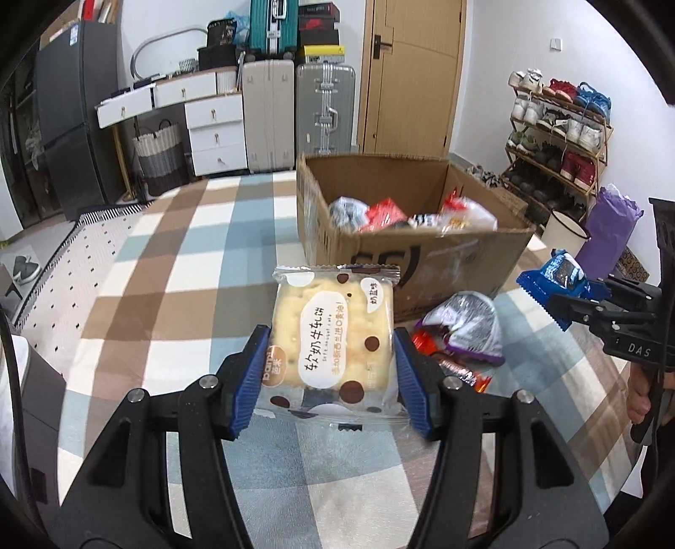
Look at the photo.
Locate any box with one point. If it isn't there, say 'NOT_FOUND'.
422,254

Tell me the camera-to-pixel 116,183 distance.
1474 mm

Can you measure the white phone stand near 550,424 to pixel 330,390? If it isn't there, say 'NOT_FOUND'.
NOT_FOUND

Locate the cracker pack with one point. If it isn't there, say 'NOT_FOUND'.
333,334

